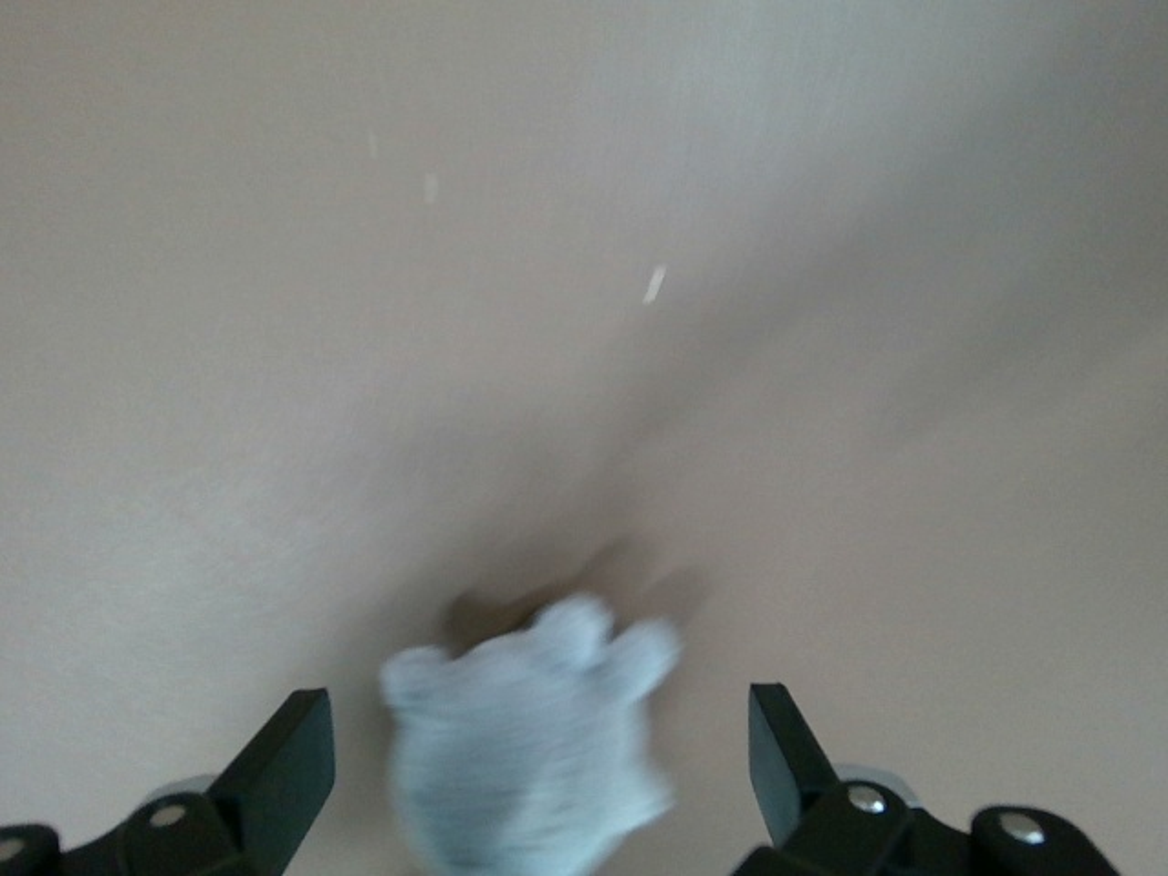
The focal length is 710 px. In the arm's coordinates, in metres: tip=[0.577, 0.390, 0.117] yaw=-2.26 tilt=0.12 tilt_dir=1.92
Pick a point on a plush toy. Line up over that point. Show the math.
Plush toy: at (521, 771)
Going straight down, the gripper lands at: (574, 531)
Offset right in the picture ≈ -0.015 m
Offset up in the picture ≈ -0.062 m
Picture right, in the arm's axes = (cos(yaw), sin(yaw)) = (cos(-2.26), sin(-2.26)) = (-0.636, -0.772)
Picture up, in the arm's axes = (-sin(yaw), cos(yaw)) = (0.772, -0.636)
Move = offset right × picture right + offset up × picture up = -0.015 × (-0.636, -0.772) + (-0.062) × (0.772, -0.636) = (-0.038, 0.051) m
Goal = tip + move = (0.577, 0.390) + (-0.038, 0.051) = (0.539, 0.441) m
Length of the move = √((-0.038)² + 0.051²) = 0.064 m
Lined up to begin with (within 0.02 m)? 0.064 ≥ 0.02, so no
